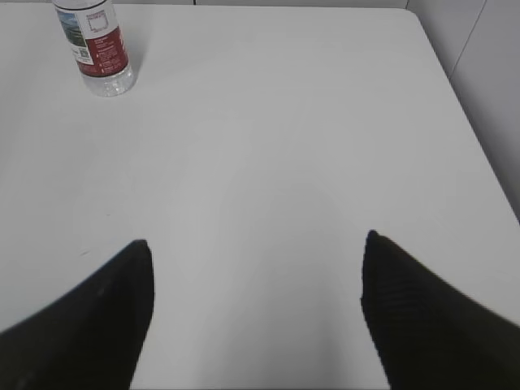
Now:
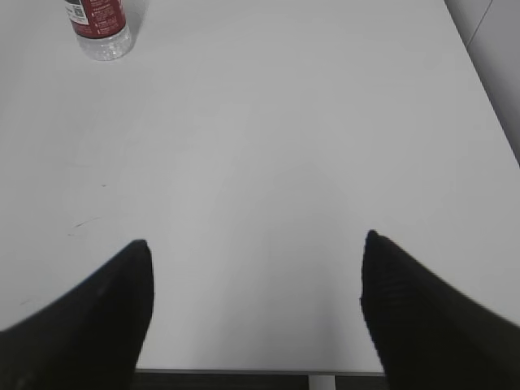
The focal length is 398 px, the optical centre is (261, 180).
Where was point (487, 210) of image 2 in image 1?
[474, 229]
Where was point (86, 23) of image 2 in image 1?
[91, 63]
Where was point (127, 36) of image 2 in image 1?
[130, 74]
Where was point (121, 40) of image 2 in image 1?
[124, 77]
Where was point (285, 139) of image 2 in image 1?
[280, 166]
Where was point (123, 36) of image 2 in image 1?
[126, 74]
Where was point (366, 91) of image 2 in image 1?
[355, 119]
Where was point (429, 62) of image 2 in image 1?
[413, 91]
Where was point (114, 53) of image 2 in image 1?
[117, 89]
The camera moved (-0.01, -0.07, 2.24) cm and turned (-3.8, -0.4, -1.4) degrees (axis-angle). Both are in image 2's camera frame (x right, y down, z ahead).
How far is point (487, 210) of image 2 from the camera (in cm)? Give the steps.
In image 1: (474, 229)
Lens distortion: small
Without the rotation = (474, 229) rotated by (3.8, 0.4, 1.4) degrees = (475, 208)
Shift in x = 475 − 487 = -12 px
Pixels from centre = 475 − 261 = 214 px
Depth = (focal length × move right − pixels from centre × move ahead) / shift = (398 × (-0.01) − 214 × 2.24) / (-12) = (-3.98 − 479.36) / (-12) = -483.34 / (-12) = 40.3 cm
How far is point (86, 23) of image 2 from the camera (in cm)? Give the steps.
In image 1: (91, 63)
Lens distortion: small
Without the rotation = (91, 63) rotated by (3.8, 0.4, 1.4) degrees = (94, 30)
Shift in x = 94 − 86 = 8 px, too small to triangulate
Depth by eye ≈ 45.2 cm
